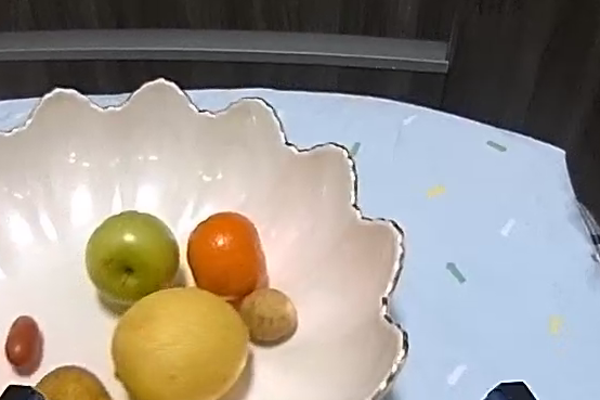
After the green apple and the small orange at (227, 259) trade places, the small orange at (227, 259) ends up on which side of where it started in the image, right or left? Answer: Left.
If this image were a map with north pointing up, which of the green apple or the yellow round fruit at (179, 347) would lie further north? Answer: The green apple.
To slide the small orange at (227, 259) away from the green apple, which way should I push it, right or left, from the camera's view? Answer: Right.
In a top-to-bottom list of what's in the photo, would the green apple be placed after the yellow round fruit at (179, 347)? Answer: No.
